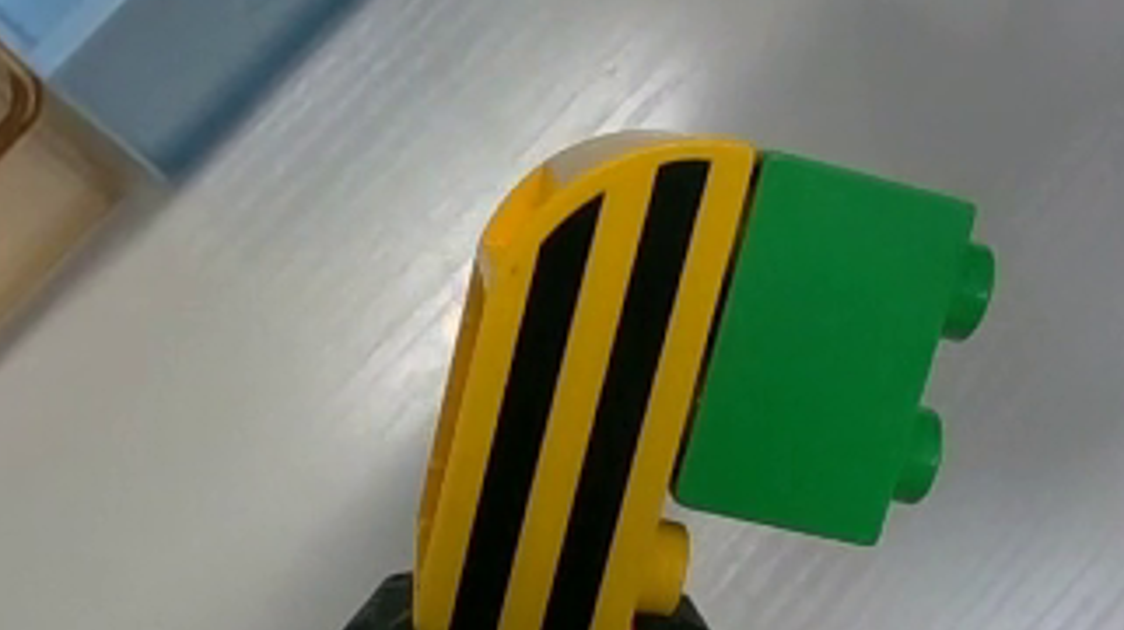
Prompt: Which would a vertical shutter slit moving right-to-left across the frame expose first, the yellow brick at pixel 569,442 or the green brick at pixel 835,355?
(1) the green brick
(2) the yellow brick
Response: 1

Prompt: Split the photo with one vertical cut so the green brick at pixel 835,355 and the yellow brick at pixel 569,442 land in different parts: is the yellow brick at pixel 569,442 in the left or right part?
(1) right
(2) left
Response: 2

